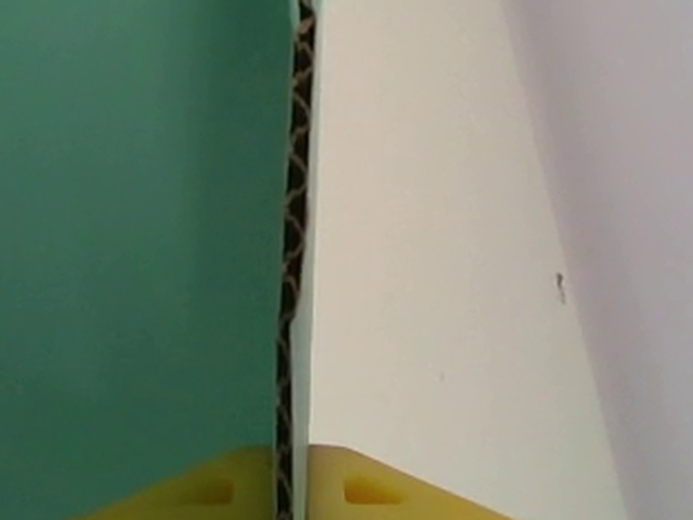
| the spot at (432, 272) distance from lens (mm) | 369 |
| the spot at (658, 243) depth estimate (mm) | 577 |
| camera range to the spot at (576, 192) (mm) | 563 |
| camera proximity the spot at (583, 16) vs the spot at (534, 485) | spot at (534, 485) |
